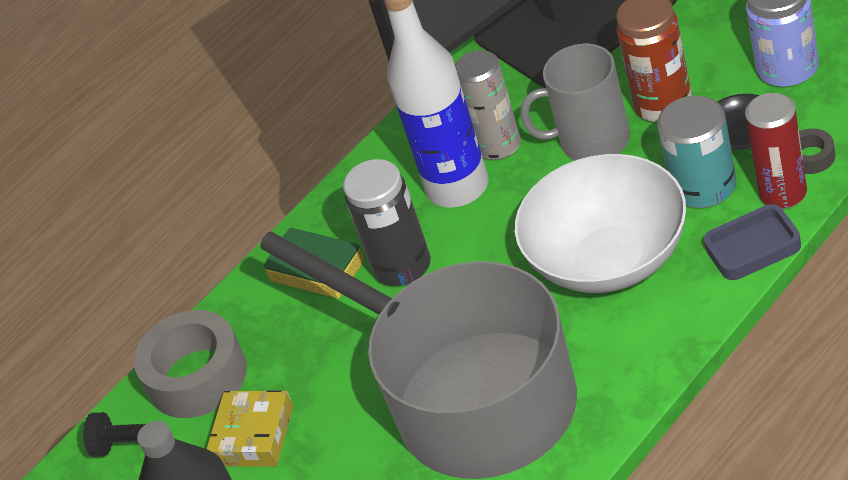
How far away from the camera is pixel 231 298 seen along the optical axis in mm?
2384

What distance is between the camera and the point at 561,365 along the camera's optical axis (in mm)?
2095

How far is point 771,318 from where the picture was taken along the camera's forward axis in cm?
331.9

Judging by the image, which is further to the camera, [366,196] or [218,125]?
[218,125]

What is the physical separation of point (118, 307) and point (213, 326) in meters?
1.424

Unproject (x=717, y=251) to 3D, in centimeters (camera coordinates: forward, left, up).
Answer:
(223.6, -31.7, -1.2)

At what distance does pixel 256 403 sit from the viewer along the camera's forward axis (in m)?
2.229

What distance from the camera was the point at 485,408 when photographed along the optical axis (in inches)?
80.29

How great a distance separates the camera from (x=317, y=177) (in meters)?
3.791

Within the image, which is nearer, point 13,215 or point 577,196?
point 577,196

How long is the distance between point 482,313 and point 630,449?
233mm

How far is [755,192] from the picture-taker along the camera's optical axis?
230.5cm

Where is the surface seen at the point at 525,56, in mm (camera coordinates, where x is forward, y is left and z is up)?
(2533, -124, 225)

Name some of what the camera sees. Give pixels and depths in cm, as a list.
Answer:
- jar (652, 55): 233.2 cm

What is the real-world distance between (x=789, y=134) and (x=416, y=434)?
0.512m

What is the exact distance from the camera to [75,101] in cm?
410.3

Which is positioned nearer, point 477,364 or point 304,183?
point 477,364

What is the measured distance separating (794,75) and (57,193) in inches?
75.24
